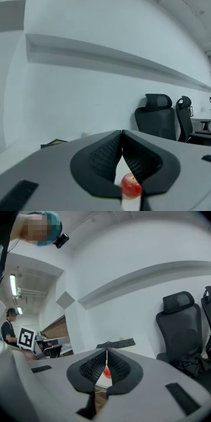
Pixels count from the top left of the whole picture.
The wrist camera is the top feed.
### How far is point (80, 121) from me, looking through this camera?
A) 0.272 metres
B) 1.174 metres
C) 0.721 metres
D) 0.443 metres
C

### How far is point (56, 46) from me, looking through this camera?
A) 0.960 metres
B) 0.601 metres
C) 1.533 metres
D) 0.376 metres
B

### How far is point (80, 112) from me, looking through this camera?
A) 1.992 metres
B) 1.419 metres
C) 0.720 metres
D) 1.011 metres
C

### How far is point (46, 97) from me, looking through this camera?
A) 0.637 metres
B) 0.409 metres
A

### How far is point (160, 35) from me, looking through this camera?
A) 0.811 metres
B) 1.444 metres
A

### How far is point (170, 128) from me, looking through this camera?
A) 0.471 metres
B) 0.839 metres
B

